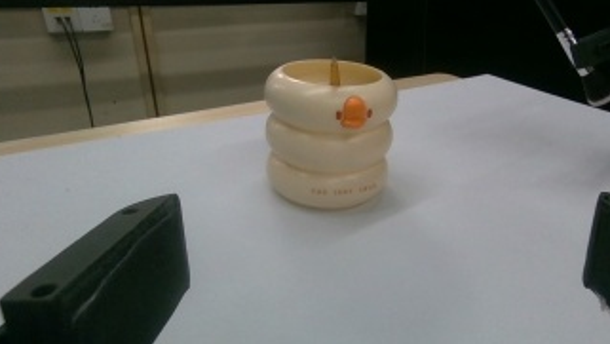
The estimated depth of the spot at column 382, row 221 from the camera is 31.4cm.
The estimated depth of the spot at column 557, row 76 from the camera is 109.9cm.
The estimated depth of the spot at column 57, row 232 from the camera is 30.1cm.
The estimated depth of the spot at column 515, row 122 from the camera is 50.7cm.
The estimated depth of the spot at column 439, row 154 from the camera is 41.9cm.
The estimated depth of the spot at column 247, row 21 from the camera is 159.2cm.
